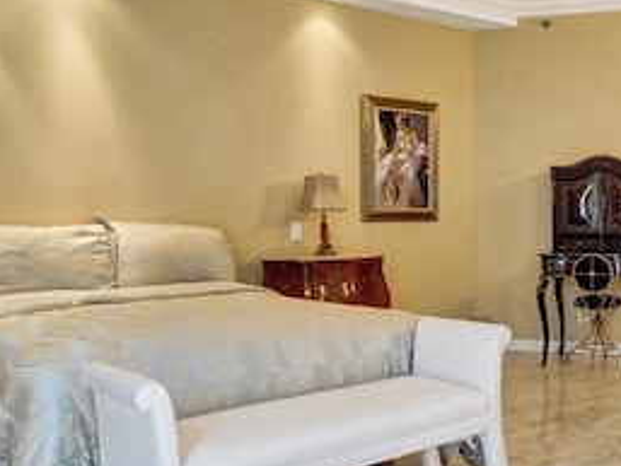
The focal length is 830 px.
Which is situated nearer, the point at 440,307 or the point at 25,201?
the point at 25,201

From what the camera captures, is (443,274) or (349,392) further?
(443,274)

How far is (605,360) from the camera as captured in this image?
5810mm

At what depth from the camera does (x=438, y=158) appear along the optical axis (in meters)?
6.36

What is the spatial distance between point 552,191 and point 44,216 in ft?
11.9

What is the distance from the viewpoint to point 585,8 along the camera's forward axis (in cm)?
608

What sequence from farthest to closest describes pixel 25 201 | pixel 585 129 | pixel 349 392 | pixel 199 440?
pixel 585 129 → pixel 25 201 → pixel 349 392 → pixel 199 440

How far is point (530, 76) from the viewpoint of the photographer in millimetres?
6338

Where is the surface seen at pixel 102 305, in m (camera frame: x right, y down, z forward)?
(-0.85, 0.30, 3.71)

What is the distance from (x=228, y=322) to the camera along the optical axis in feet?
10.5

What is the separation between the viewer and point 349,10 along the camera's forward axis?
5.88 meters

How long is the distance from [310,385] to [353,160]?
303 centimetres

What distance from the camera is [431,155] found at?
20.7 ft

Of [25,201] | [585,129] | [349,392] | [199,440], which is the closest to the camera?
[199,440]

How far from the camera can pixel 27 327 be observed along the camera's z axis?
3.16m

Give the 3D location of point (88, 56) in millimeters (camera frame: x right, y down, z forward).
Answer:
(-1194, -981, 4817)

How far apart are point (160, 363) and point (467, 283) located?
4.12m

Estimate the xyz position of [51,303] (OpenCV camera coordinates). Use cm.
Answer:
(-104, 29, 370)

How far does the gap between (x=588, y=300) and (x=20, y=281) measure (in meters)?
3.79

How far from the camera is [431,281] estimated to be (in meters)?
6.33

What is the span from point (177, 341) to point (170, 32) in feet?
8.86

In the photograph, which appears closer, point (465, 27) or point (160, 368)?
point (160, 368)

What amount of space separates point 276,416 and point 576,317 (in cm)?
421
